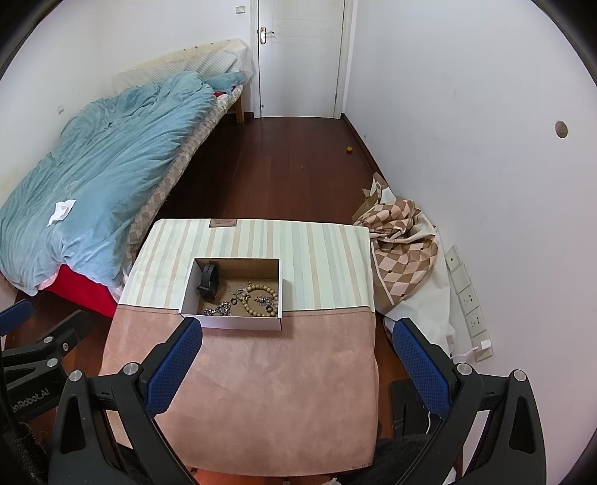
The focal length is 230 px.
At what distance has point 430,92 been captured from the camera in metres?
0.715

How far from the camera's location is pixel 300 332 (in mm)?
421

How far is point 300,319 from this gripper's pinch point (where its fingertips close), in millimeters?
320

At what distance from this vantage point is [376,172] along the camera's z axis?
1499 mm

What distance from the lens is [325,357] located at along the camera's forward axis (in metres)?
0.393

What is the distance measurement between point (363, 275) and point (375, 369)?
0.691ft

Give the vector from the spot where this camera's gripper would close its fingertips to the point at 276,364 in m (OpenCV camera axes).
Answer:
(-0.037, 0.163, 0.252)

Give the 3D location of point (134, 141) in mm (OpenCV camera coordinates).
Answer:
(-640, -443, 663)

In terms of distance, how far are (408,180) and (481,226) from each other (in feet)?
1.902

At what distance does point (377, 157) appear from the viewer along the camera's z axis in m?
1.481

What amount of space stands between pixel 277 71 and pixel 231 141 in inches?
35.76

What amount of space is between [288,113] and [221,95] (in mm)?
1017

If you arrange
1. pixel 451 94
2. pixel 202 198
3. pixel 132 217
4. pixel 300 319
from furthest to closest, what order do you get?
1. pixel 202 198
2. pixel 451 94
3. pixel 132 217
4. pixel 300 319

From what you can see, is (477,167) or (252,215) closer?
(477,167)

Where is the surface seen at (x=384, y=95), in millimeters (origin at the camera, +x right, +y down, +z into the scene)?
(579, -1041, 1167)

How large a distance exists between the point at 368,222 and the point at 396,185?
553 millimetres

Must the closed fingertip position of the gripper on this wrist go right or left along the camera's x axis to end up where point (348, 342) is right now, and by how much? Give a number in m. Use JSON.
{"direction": "right", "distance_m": 0.098}

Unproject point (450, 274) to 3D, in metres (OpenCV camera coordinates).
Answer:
(0.609, 0.083, 0.766)

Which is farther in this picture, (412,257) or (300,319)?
(412,257)

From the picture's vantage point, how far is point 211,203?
130.4 cm

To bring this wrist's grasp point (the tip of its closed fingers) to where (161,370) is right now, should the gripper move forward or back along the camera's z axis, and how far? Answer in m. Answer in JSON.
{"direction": "back", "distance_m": 0.062}

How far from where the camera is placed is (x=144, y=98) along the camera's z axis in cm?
121.4

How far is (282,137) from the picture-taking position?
6.122 feet

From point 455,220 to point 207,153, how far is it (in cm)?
180.8

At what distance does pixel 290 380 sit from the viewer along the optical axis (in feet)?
1.195

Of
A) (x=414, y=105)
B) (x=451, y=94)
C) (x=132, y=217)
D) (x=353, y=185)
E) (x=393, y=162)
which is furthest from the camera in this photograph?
(x=353, y=185)

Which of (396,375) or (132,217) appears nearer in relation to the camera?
(132,217)
